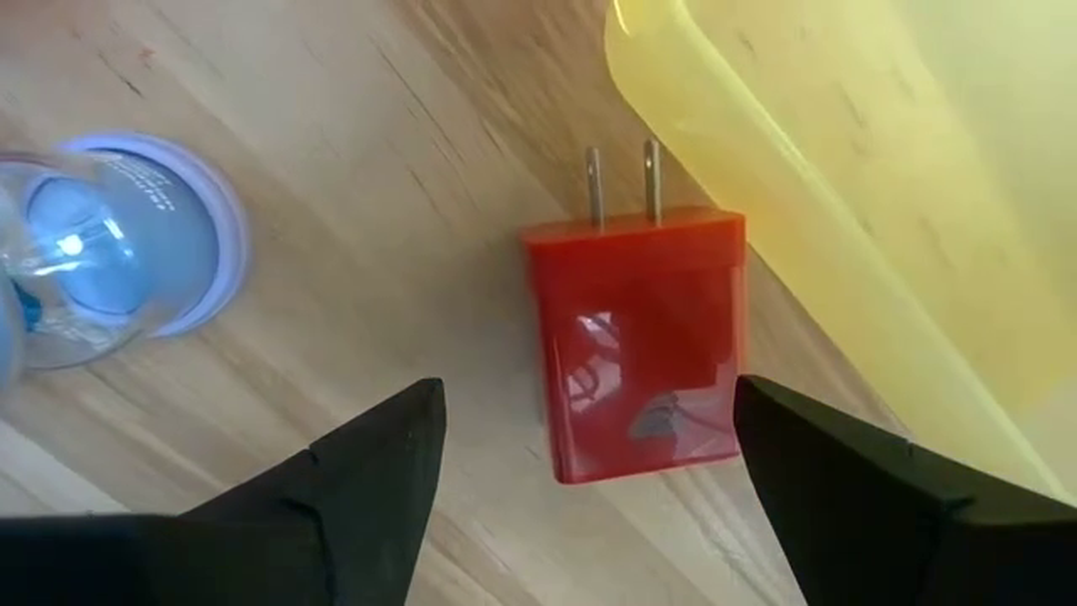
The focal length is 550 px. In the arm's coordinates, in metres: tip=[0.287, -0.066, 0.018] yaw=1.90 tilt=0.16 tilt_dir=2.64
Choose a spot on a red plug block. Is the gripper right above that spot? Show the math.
Red plug block: at (640, 344)
Going straight down, the gripper lands at: (598, 390)
Gap right in the picture ~ 0.008 m
Gap up in the picture ~ 0.009 m
Picture right, in the arm's axes = (cos(yaw), sin(yaw)) = (cos(1.90), sin(1.90)) = (-0.323, 0.946)
Picture up, in the arm's axes = (-sin(yaw), cos(yaw)) = (-0.946, -0.323)
Move = gap right * picture right + gap up * picture up = 0.008 * (-0.323, 0.946) + 0.009 * (-0.946, -0.323) = (-0.011, 0.005) m
Target = tip + move = (0.287, -0.066) + (-0.011, 0.005) = (0.276, -0.061) m
Distance to move = sqrt((-0.011)**2 + 0.005**2) = 0.012 m
Lined up (within 0.02 m)? 0.012 < 0.02, so yes
